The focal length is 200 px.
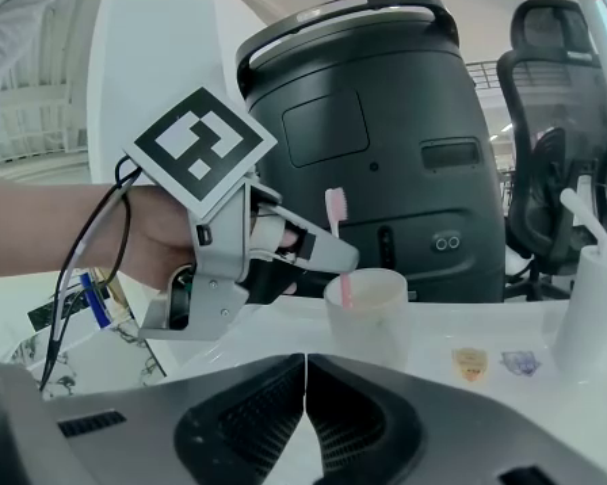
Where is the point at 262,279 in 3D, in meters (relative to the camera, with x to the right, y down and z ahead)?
(-0.036, 0.032, 0.175)

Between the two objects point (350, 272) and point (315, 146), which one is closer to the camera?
point (350, 272)

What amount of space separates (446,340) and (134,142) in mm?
328

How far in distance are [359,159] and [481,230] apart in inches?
10.77

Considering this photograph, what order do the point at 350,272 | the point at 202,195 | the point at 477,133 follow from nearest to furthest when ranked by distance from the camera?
the point at 202,195
the point at 350,272
the point at 477,133

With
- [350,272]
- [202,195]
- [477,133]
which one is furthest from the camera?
[477,133]

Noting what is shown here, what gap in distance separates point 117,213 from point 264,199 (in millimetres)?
97

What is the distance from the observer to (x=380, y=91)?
317 mm

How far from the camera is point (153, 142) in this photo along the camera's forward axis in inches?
3.49

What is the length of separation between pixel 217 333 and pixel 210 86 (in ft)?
0.524

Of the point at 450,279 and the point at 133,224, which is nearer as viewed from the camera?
the point at 133,224

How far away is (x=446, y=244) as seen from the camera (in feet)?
1.122

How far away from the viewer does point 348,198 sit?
1.255 ft

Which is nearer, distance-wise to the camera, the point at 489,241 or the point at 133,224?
the point at 133,224

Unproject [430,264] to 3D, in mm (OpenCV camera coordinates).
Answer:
(246, 41, 359)

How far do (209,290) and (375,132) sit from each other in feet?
1.209

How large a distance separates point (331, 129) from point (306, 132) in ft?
0.160

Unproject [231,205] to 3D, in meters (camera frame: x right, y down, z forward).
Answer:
(-0.039, -0.020, 0.107)

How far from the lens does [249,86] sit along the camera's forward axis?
1.342 ft

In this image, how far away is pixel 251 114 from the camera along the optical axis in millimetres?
437

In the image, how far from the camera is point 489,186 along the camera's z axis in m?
0.305

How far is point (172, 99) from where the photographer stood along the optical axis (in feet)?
0.300

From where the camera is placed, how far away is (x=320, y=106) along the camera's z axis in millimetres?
356
